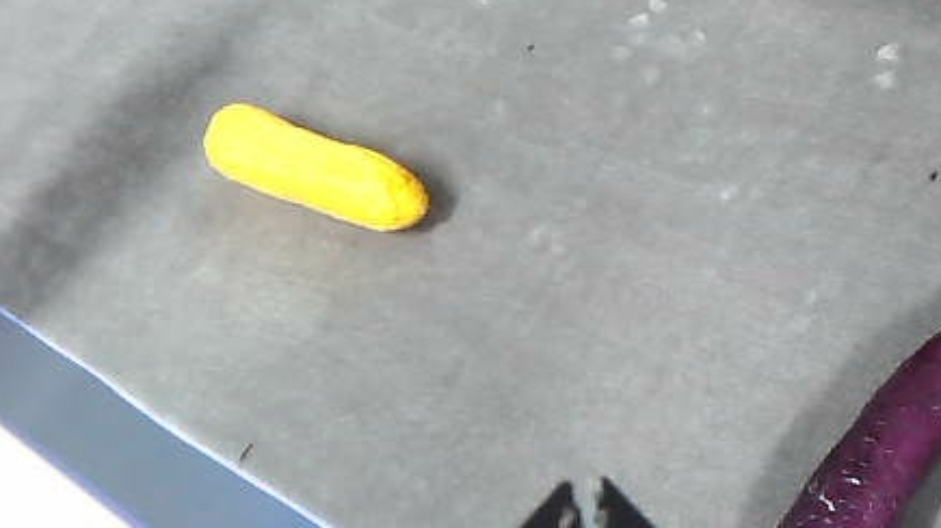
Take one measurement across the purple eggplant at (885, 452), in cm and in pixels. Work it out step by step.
True size ≈ 3.1 cm
Opposite edges: (848, 429), (927, 478)
Size in the image = √((927 − 848)² + (478 − 429)²) = 93 px
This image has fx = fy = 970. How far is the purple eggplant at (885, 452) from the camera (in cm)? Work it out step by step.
Distance from the camera = focal length × true size / size in the image = 970 × 3.1 / 93 = 32.3 cm
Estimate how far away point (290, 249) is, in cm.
49.6
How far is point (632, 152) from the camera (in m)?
0.463
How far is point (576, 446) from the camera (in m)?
0.408
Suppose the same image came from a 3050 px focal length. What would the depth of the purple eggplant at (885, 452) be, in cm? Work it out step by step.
Distance from the camera = focal length × true size / size in the image = 3050 × 3.1 / 93 = 101.7 cm
